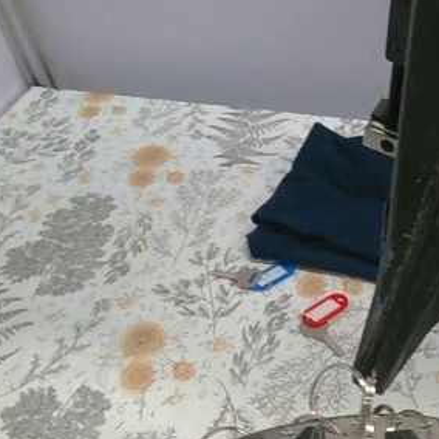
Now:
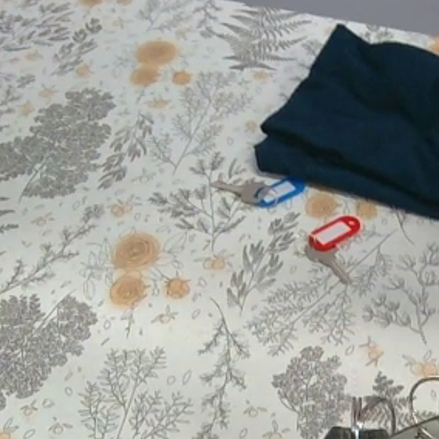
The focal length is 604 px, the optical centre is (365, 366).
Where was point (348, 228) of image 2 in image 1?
[337, 304]
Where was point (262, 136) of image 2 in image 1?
[252, 226]
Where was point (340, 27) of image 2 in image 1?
[318, 124]
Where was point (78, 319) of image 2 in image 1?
[93, 406]
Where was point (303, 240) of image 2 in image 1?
[297, 318]
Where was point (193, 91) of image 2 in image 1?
[187, 189]
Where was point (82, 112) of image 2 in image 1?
[86, 214]
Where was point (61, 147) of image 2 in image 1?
[68, 248]
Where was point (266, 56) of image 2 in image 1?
[251, 153]
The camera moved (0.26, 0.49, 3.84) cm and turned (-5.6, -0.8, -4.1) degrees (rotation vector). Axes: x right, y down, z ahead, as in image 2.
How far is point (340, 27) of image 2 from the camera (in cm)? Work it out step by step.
In image 1: (318, 124)
Lens distortion: too large to triangulate
Depth by eye: about 57.4 cm
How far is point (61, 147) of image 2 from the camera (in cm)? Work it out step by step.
In image 1: (68, 248)
Lens distortion: too large to triangulate
Depth by eye: about 55.7 cm
